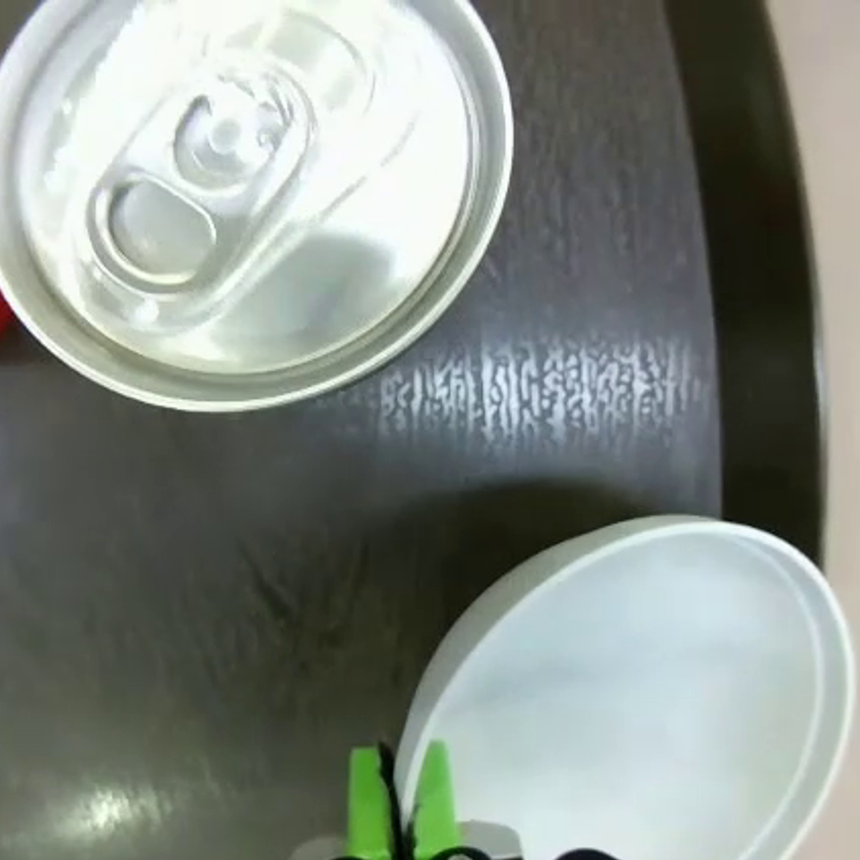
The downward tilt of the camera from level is 83 degrees.
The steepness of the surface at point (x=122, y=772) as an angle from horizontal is 0 degrees.
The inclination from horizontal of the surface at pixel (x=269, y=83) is 5 degrees.
